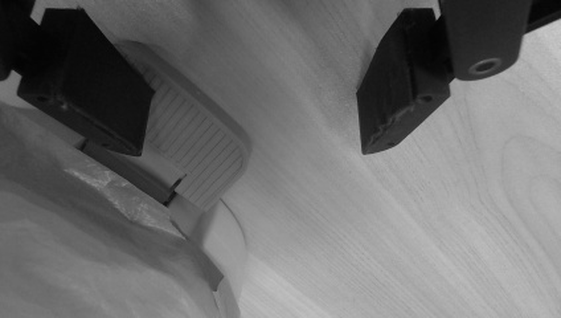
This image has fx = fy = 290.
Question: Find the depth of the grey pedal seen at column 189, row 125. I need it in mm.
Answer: 104

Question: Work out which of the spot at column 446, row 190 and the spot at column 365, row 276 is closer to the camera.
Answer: spot at column 446, row 190

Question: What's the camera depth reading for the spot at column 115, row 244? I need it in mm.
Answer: 81

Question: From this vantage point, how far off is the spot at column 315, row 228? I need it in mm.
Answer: 143

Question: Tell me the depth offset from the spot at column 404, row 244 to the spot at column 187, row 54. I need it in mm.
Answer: -33

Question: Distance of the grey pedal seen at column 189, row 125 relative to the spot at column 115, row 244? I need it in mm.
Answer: 45

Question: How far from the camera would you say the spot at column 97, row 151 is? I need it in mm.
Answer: 95

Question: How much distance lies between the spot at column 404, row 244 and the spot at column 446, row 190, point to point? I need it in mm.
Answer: 36

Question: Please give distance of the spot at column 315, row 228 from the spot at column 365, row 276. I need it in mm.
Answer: 44

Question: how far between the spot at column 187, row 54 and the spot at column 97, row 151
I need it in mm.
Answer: 47

